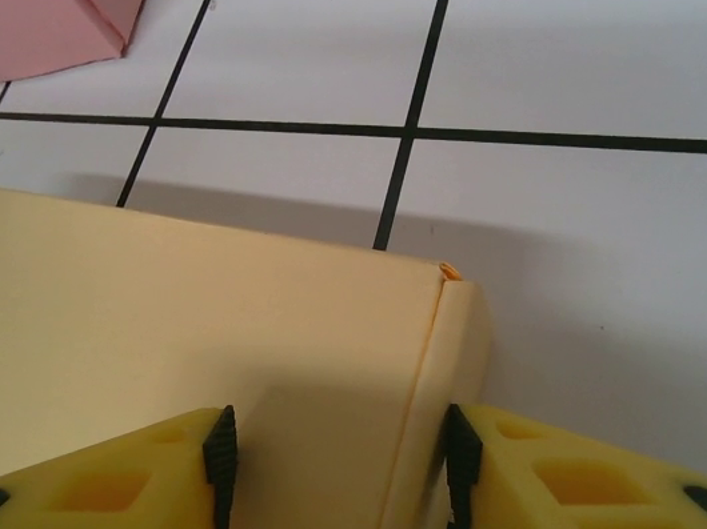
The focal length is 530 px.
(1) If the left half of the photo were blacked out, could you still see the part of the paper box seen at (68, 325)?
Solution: no
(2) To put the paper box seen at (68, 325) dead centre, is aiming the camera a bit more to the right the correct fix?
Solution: no
